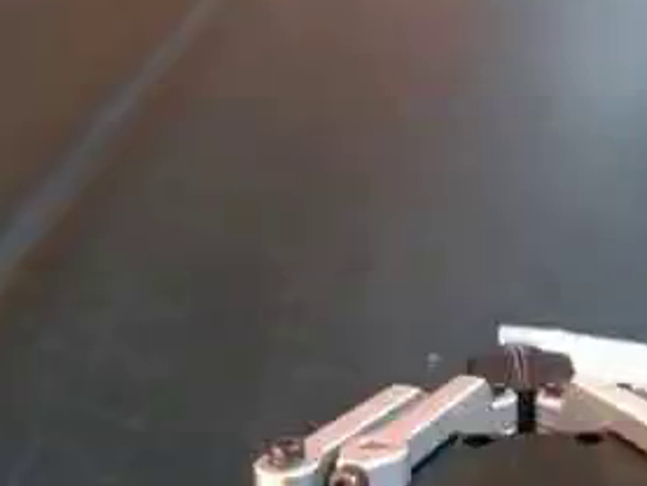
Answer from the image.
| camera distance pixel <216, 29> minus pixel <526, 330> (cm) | 12.6 |
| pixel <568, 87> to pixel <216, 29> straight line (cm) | 17.0 |
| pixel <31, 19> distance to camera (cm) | 36.4 |
